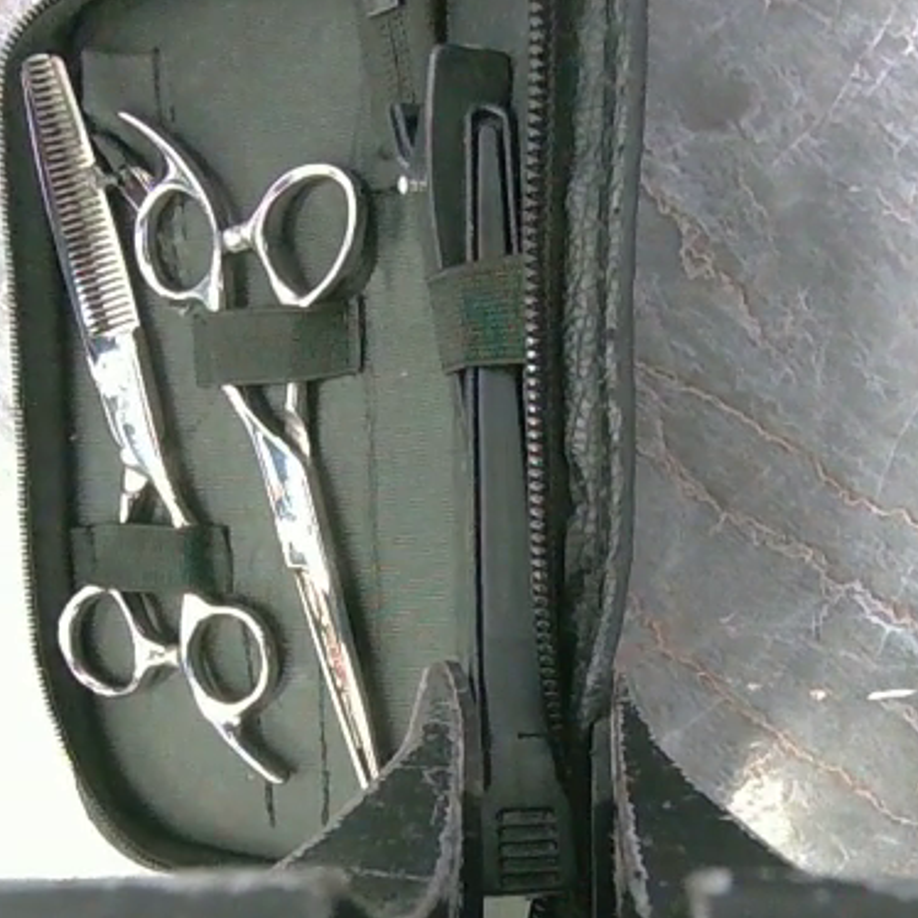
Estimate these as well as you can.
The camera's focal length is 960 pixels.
(1) Is the right half of the image free of the plain scissors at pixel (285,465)?
Solution: Yes
(2) Should a stitched panorama frame go on the right or left edge to reveal more space on the side of the gripper opposite the plain scissors?
Solution: Right
